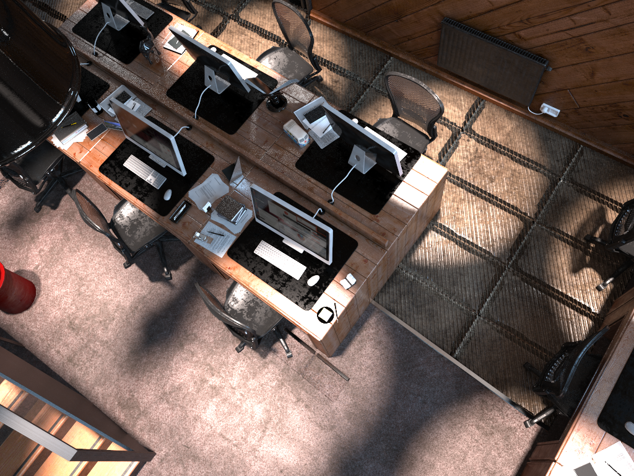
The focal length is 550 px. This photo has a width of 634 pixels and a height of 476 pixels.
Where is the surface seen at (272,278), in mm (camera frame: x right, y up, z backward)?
(-351, -317, -4290)

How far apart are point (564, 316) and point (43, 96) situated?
177 inches

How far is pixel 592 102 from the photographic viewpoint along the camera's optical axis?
480 centimetres

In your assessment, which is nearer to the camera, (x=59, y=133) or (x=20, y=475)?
(x=20, y=475)

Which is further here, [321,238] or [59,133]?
[59,133]

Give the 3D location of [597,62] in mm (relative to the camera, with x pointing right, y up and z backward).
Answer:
(2260, 1413, -4419)

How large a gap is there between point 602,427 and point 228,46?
441 centimetres

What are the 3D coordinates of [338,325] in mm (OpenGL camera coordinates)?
(167, -683, -4283)

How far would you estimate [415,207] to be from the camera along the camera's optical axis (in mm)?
4388

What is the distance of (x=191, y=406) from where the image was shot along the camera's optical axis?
473 centimetres

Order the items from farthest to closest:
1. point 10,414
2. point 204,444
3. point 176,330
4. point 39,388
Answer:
point 176,330
point 204,444
point 39,388
point 10,414

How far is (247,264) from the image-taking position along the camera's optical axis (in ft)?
14.3

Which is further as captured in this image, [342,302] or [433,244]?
[433,244]

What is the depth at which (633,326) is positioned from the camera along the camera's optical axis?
151 inches

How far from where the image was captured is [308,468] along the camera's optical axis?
4431 mm

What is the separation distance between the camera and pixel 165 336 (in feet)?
16.4

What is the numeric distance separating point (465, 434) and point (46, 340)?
3830 mm

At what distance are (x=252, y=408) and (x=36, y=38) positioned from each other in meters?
3.95

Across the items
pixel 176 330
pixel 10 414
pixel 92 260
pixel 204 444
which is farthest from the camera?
pixel 92 260

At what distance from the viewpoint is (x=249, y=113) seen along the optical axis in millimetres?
4906

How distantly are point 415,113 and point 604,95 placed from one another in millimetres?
1590

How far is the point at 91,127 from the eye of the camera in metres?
5.06

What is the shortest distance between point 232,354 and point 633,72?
401 cm
